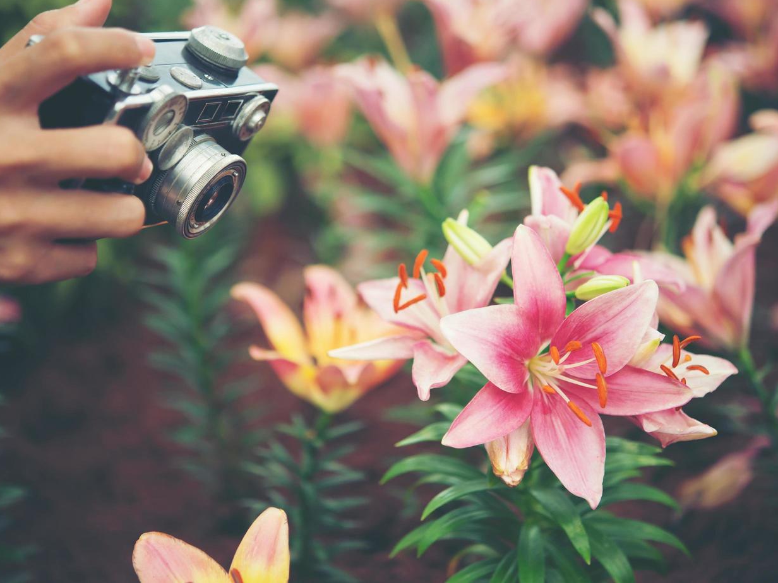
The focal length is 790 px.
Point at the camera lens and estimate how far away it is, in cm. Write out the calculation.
Pixel: (197, 187)
Edge pixels: (168, 221), (229, 153)
Span in the image = √((229 − 168)² + (221 − 153)²) = 91 px
Actual span ≈ 5.0 cm
Distance = focal length × actual span / span in the image = 790 × 5.0 / 91 = 43.4 cm
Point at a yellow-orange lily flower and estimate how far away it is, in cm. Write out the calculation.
Pixel: (318, 339)
Edge pixels: (240, 284), (372, 387)
Span in the image = √((372 − 240)² + (387 − 284)²) = 167 px
Actual span ≈ 10.5 cm
Distance = focal length × actual span / span in the image = 790 × 10.5 / 167 = 49.7 cm
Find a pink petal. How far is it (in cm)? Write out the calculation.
Pixel: (636, 392)
Edge pixels: (563, 390), (690, 391)
Span in the image = √((690 − 563)² + (391 − 390)²) = 127 px
Actual span ≈ 5.9 cm
Distance = focal length × actual span / span in the image = 790 × 5.9 / 127 = 36.7 cm
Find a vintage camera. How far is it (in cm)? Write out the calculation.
Pixel: (176, 122)
Edge pixels: (28, 43), (245, 161)
Span in the image = √((245 − 28)² + (161 − 43)²) = 247 px
Actual span ≈ 13.4 cm
Distance = focal length × actual span / span in the image = 790 × 13.4 / 247 = 42.9 cm
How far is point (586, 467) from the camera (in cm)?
36.0
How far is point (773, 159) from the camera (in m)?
0.551
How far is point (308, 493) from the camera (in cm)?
49.2
